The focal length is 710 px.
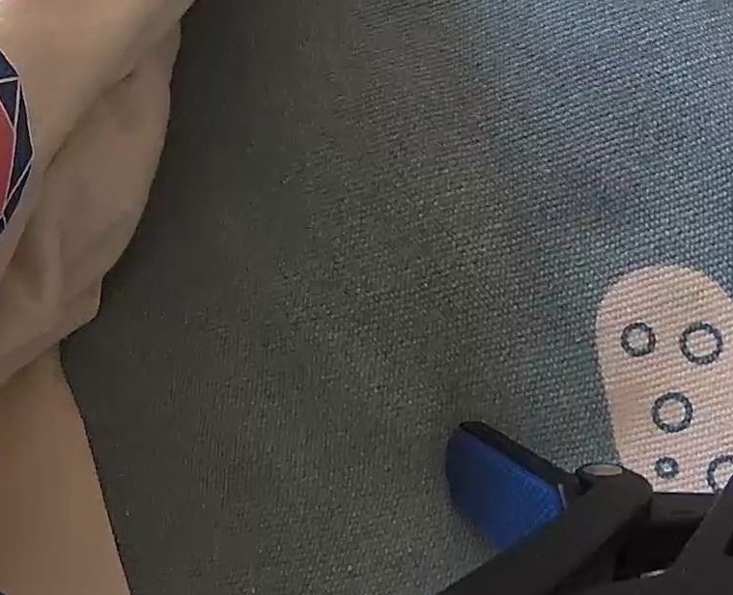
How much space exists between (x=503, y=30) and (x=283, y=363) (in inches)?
3.70

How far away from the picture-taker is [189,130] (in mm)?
181

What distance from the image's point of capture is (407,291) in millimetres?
159

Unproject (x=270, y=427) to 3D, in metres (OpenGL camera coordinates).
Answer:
(-0.021, -0.030, -0.162)

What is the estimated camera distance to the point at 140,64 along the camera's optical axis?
15.6 cm

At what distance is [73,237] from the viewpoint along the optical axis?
0.490ft

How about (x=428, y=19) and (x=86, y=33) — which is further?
(x=428, y=19)

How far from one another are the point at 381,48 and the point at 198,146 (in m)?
0.053

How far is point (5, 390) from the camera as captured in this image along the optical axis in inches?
7.00

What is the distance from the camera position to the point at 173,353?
172 millimetres

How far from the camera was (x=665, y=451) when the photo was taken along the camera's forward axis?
137 millimetres

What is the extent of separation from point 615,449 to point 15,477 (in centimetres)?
14.9

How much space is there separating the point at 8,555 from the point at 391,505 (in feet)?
0.346

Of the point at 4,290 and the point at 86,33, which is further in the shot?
the point at 4,290

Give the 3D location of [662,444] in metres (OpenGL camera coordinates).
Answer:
(0.061, -0.030, -0.138)

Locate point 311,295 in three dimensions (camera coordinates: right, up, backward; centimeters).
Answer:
(-1.3, 0.1, -16.5)

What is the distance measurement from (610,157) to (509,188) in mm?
24

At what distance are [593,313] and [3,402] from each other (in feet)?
0.495

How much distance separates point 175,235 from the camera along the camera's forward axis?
0.581ft

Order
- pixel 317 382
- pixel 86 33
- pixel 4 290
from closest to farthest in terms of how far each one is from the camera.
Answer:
pixel 86 33, pixel 4 290, pixel 317 382

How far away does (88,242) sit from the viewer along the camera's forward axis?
0.154m

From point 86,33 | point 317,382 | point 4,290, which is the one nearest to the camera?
point 86,33
